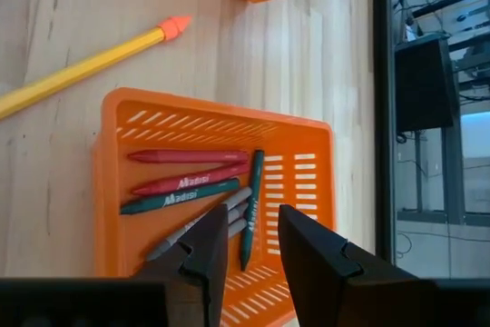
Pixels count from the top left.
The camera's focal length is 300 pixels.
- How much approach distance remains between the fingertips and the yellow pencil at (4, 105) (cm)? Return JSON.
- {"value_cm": 2.8}
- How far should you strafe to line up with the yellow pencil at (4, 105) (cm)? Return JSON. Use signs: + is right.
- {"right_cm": -10.4}
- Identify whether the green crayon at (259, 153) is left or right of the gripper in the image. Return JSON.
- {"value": "right"}
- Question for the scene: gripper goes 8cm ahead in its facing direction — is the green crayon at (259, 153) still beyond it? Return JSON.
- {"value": true}
